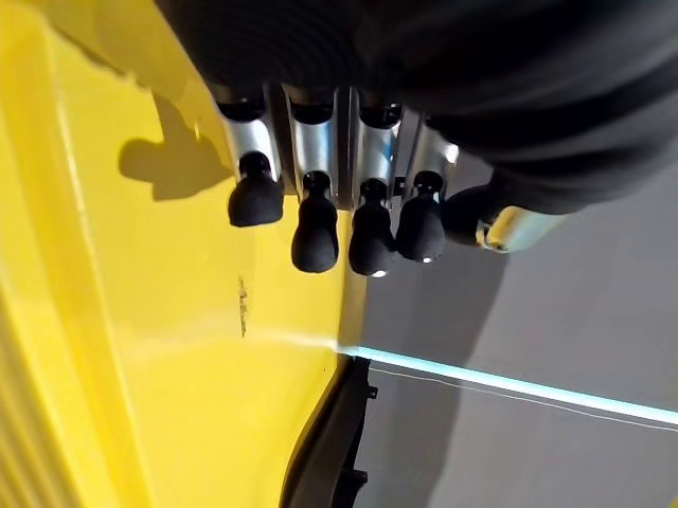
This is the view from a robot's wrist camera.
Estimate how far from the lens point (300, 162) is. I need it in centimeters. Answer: The depth is 10.1 cm.
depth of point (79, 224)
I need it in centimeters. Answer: It's 9.5 cm away.
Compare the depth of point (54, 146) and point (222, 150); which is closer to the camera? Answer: Point (54, 146), I think.
